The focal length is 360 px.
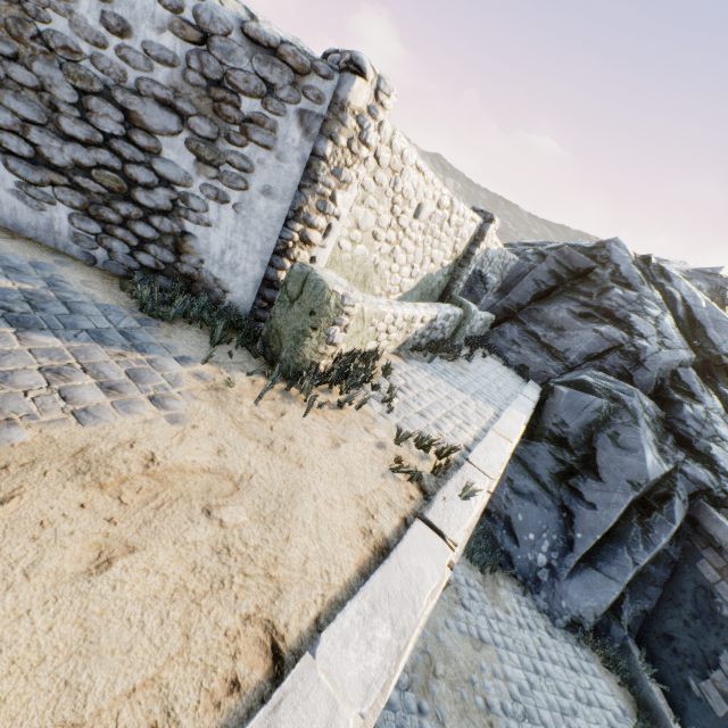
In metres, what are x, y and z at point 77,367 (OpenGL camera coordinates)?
(-2.20, -0.03, -2.80)

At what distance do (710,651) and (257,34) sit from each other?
37.3ft

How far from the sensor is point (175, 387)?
3.13 metres

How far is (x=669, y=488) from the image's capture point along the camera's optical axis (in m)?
8.00

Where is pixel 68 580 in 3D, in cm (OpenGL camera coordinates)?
(-134, -98, -165)

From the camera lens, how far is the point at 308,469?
3.02m

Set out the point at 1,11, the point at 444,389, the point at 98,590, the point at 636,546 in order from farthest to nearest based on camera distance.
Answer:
the point at 636,546, the point at 444,389, the point at 1,11, the point at 98,590

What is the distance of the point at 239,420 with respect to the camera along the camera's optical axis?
3143 mm

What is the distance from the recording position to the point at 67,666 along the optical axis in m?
1.42

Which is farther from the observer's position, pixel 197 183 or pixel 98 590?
pixel 197 183

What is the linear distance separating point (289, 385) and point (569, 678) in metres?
7.45

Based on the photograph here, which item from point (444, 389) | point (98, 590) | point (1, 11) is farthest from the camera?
point (444, 389)

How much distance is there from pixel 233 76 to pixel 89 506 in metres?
3.99

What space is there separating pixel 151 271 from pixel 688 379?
38.6 feet

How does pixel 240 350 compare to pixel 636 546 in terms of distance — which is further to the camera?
pixel 636 546

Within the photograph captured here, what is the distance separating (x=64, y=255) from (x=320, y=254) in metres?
2.94

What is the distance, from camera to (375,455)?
143 inches

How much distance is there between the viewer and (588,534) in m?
7.82

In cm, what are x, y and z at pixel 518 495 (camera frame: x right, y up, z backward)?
(356, -303, -841)

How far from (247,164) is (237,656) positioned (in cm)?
422

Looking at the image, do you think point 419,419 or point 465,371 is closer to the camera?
point 419,419

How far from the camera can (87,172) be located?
155 inches

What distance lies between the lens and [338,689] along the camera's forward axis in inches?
65.3
